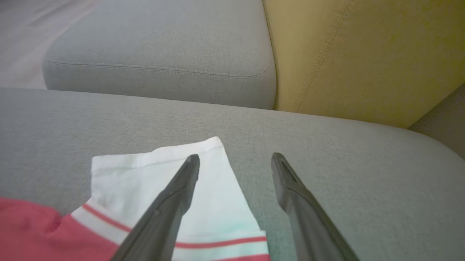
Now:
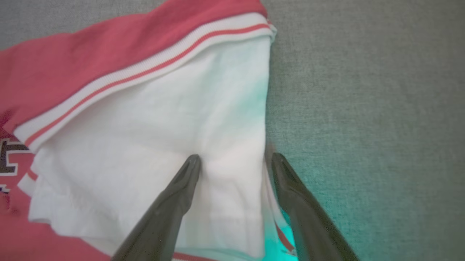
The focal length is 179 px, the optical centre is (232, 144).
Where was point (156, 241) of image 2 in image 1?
on the gripper
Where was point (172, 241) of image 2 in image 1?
on the gripper
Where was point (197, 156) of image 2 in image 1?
moved
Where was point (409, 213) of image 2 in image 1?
out of view
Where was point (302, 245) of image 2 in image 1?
on the gripper
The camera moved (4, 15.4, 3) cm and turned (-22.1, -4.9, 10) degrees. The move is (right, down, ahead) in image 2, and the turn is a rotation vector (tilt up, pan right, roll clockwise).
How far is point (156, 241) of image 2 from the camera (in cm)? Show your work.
Match in image 1: it moves with the camera, so can't triangulate
Depth by eye: about 6.2 cm
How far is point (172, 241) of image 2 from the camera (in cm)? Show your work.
Match in image 1: it moves with the camera, so can't triangulate
Depth by eye: about 7.1 cm
